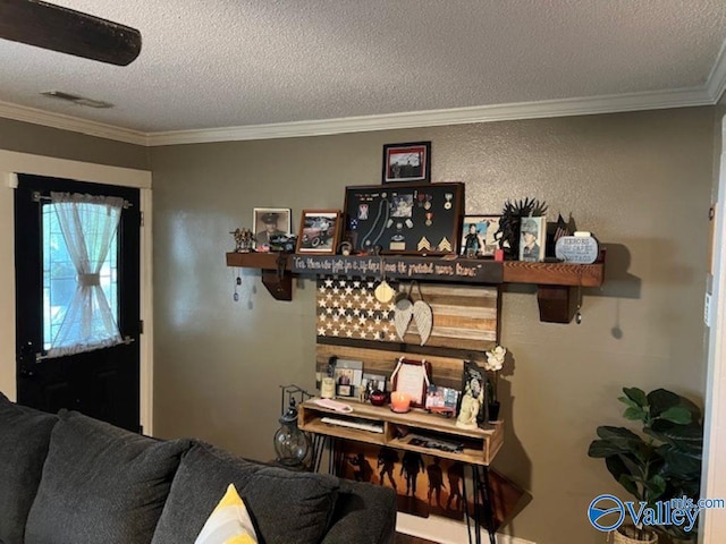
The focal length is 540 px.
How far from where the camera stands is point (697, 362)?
253cm

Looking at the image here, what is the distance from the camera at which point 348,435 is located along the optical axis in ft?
9.53

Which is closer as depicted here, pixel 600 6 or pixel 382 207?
pixel 600 6

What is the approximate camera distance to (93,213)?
141 inches

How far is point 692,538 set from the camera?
2.42m

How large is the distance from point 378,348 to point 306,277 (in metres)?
0.67

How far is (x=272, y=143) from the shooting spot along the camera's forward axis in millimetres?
3539

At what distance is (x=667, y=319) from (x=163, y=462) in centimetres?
229

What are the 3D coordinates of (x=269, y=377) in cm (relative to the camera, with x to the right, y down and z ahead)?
(-62, 71, 361)

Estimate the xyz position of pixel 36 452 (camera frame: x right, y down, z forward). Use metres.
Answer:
(-1.27, 0.71, 2.12)

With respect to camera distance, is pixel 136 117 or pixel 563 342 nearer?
pixel 563 342

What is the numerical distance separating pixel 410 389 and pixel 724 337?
154 centimetres

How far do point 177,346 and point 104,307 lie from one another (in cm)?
58

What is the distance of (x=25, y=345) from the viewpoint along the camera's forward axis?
3.24 m

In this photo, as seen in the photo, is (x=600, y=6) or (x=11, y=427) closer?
(x=600, y=6)

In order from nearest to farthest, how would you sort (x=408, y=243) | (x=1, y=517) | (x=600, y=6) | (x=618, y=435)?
(x=600, y=6) → (x=1, y=517) → (x=618, y=435) → (x=408, y=243)

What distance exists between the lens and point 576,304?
2.76 metres

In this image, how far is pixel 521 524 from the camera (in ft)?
9.56

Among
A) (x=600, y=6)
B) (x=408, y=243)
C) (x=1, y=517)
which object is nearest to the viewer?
(x=600, y=6)

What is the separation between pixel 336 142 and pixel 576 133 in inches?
54.5

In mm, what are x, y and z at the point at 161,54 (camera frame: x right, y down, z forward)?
(-792, -854, 2133)

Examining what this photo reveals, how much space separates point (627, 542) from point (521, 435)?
0.67 m

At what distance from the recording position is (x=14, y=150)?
10.3 feet
